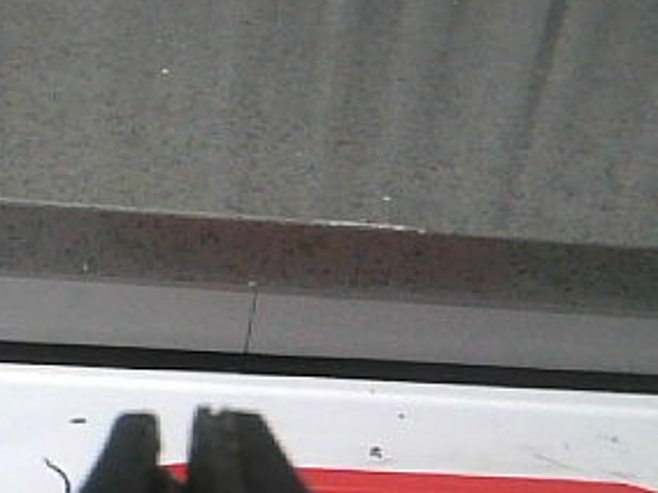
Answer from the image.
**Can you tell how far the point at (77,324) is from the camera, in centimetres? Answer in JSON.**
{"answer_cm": 58.4}

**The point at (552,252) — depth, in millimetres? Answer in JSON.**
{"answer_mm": 598}

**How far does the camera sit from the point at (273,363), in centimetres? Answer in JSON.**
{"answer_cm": 61.8}

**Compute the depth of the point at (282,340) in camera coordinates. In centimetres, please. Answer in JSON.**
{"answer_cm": 61.1}

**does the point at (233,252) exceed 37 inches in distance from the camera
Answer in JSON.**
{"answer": false}

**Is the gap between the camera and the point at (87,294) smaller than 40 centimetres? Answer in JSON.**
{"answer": false}

